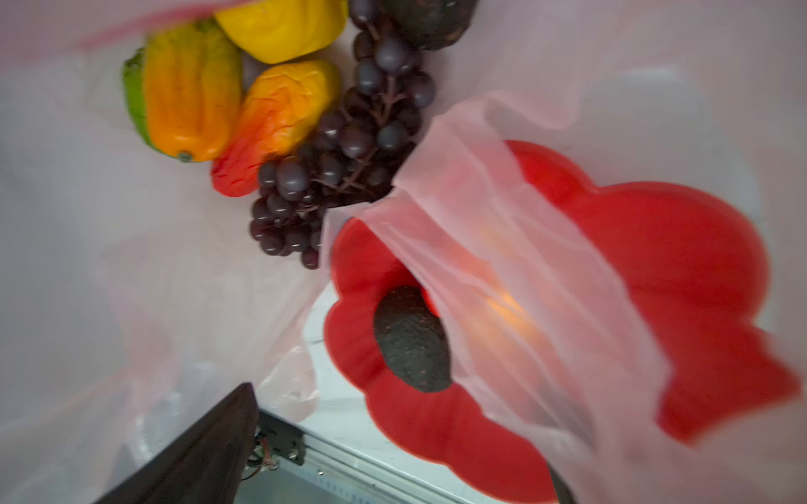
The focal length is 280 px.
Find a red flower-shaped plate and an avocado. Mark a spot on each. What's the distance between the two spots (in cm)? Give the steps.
Red flower-shaped plate: at (685, 250), depth ~ 12.8 cm
Avocado: at (410, 333), depth ~ 19.5 cm
Difference across the image ~ 13.4 cm
Depth difference = 19.5 - 12.8 = 6.7 cm
Total distance = sqrt(difference across the image**2 + depth difference**2) = sqrt(13.4**2 + 6.7**2) = 15.0 cm
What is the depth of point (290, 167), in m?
0.160
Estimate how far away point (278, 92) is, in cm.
16.6
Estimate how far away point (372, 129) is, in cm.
16.5
